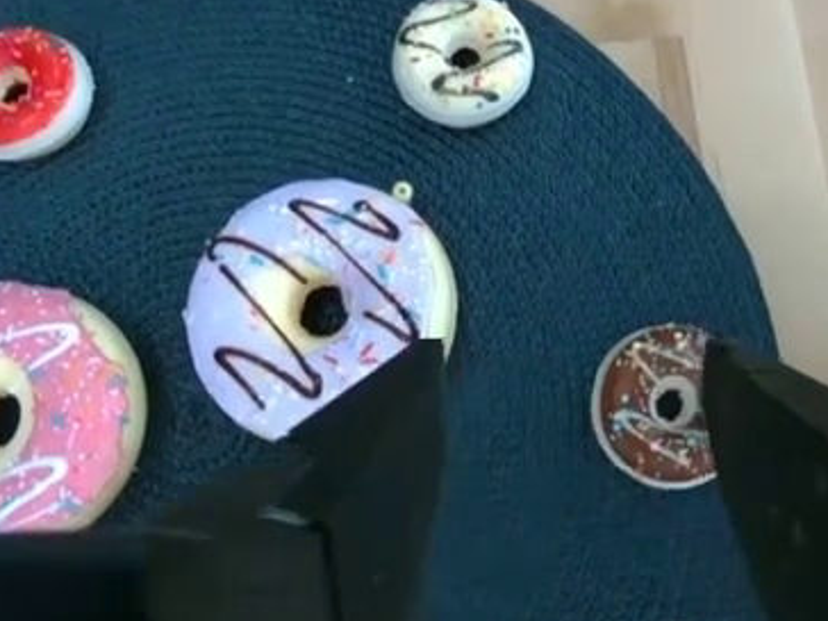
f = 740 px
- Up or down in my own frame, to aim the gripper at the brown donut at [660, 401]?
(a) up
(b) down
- (b)
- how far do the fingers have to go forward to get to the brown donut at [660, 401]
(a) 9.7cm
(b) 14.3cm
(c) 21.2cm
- (a)
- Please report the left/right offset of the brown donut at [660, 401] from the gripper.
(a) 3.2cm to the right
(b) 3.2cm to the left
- (a)
